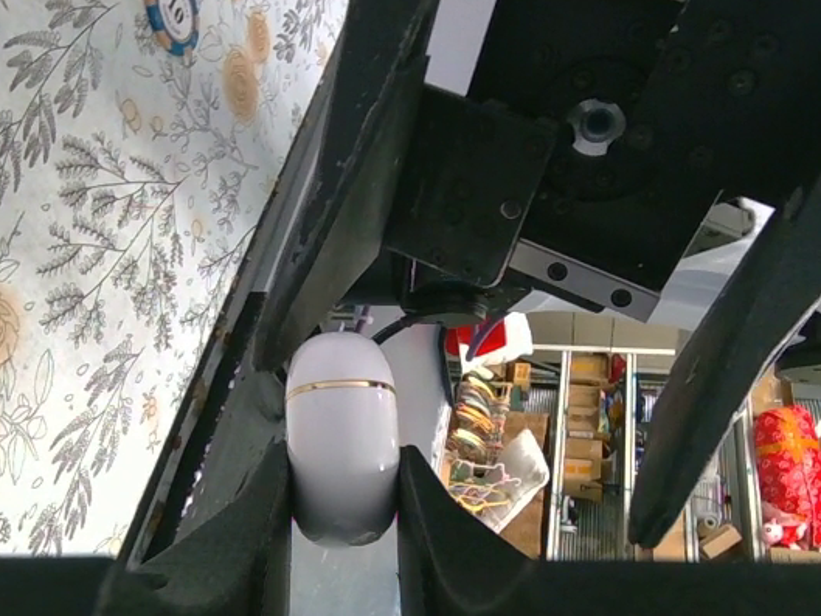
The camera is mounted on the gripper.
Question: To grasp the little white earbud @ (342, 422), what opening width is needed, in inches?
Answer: 0.8

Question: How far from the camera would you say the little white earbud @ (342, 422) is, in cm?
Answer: 12.6

